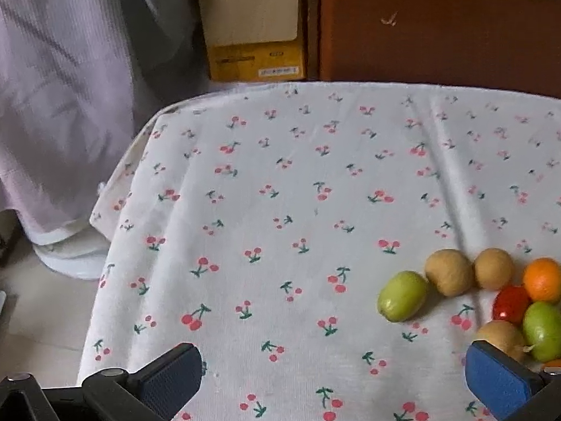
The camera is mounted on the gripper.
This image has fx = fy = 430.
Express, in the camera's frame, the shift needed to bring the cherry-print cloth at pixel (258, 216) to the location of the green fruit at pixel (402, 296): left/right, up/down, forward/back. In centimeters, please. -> 9.0 centimeters right / 4.8 centimeters down / 5.8 centimeters back.
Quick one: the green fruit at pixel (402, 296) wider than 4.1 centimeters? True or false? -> False.
